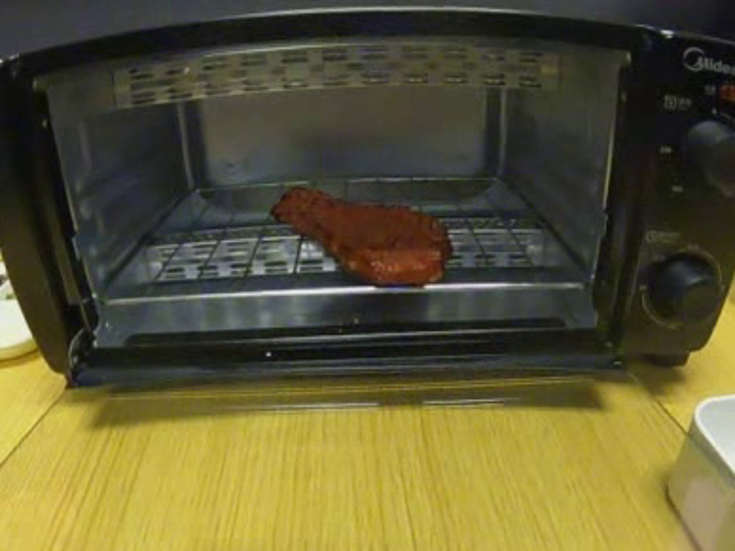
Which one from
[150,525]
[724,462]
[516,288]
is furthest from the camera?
[516,288]

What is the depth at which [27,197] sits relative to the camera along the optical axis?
0.23m

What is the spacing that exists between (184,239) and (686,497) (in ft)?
1.03

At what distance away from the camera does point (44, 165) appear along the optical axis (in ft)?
0.76

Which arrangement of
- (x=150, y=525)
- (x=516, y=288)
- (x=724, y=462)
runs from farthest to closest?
(x=516, y=288) → (x=150, y=525) → (x=724, y=462)

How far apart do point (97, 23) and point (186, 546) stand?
0.55m

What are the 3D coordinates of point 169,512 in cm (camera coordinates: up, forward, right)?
(-10.3, 21.3, -8.0)

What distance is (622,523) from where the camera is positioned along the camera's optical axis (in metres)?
0.20

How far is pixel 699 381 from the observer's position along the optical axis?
0.920 feet

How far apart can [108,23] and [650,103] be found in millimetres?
508

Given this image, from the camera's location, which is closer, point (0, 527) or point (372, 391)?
point (0, 527)

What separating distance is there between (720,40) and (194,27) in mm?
206

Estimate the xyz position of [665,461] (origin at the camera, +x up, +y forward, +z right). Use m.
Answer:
(-0.087, 0.230, 0.132)

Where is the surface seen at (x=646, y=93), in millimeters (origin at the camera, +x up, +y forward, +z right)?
(87, 215, 109)

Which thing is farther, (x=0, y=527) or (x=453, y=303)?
(x=453, y=303)

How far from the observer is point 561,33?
0.21m

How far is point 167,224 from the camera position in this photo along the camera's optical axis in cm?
38.2

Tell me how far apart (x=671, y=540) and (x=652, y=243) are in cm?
14.1

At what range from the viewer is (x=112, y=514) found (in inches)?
8.26

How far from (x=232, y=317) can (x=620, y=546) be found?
20.9cm

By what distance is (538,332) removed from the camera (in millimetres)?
274

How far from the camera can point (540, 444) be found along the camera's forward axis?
0.822ft
